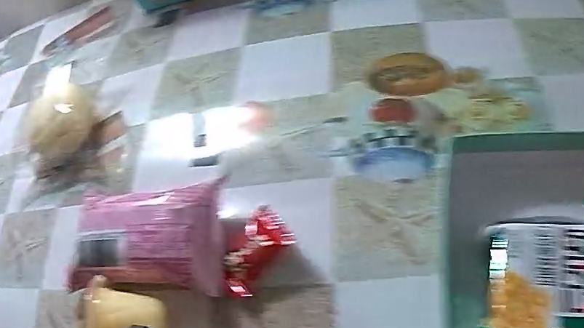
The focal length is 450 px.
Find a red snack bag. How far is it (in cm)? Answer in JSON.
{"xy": [266, 236], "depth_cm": 22.2}
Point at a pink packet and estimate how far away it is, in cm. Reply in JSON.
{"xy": [145, 236], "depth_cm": 21.1}
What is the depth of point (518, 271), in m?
0.180
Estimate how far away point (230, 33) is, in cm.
33.0
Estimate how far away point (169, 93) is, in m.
0.308
